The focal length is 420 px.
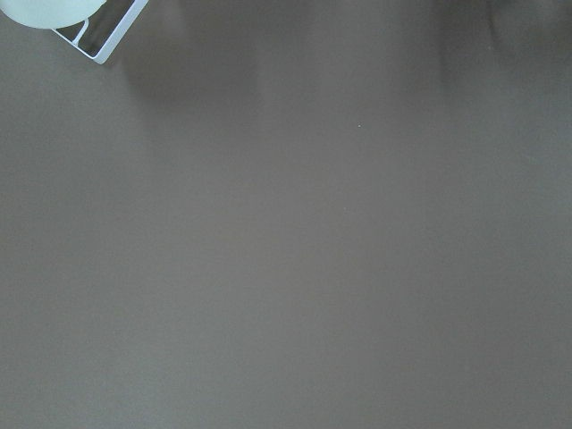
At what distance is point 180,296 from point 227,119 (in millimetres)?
164

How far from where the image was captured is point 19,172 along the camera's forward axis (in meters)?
0.382

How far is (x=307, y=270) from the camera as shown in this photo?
0.369 meters

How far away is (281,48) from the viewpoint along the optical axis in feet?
1.208

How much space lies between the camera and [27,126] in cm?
38.1

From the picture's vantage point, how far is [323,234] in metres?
0.368

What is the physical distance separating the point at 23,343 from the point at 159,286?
0.139 meters

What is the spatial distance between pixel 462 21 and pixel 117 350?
16.67 inches

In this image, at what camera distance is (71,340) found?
38.0 centimetres

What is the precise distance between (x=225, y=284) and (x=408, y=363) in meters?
0.176

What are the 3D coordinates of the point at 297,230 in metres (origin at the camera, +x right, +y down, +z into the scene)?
(0.010, 0.012, 0.369)

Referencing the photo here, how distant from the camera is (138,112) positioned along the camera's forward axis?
1.231ft

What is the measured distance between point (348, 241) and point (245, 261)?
9.3 cm

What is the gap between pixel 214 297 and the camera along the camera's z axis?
37.3cm

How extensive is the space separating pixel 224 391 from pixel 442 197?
0.259 meters

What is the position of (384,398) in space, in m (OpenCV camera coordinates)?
(0.087, 0.160, 0.366)

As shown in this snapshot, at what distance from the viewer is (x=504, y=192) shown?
14.16 inches

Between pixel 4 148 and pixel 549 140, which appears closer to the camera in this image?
pixel 549 140

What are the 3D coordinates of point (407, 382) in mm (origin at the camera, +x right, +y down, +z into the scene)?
(107, 146, 365)
